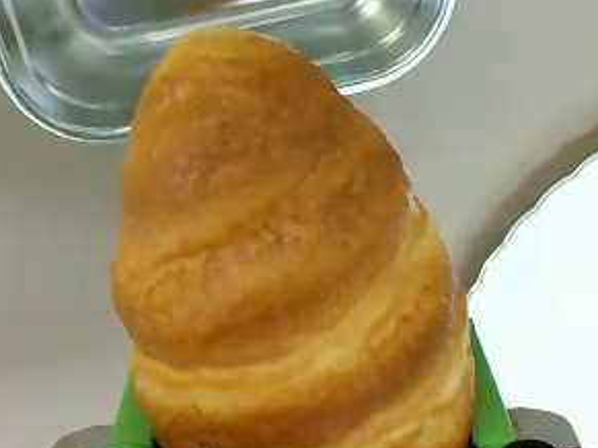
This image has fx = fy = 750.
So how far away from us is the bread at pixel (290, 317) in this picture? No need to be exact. The camera is 0.10 m from the bread at pixel (290, 317).
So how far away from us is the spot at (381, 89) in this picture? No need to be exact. The camera is 0.27 m from the spot at (381, 89).
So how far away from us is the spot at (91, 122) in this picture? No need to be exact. The camera is 0.20 m from the spot at (91, 122).
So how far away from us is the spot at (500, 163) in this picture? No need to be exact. The camera is 0.29 m from the spot at (500, 163).
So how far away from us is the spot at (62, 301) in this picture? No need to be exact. The camera is 0.30 m from the spot at (62, 301).
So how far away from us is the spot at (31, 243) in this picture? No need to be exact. The camera is 0.28 m from the spot at (31, 243).
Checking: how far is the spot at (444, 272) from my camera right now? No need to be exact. Roughly 0.11 m.
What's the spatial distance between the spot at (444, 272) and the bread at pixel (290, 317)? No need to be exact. Around 0.03 m.
